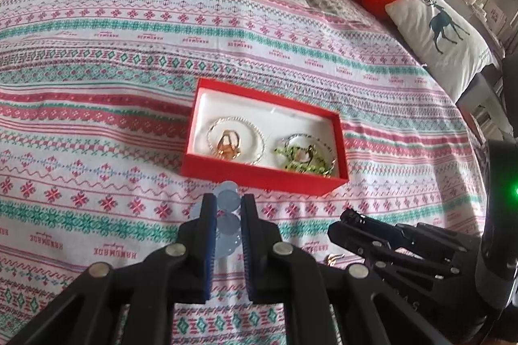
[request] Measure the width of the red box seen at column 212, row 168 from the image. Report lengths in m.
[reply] I'd say 0.109m.
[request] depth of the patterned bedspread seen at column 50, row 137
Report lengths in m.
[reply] Roughly 0.225m from the viewpoint.
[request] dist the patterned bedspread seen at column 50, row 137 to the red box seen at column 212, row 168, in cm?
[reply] I get 18.3cm.
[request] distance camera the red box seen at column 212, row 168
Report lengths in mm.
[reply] Looks like 240mm.
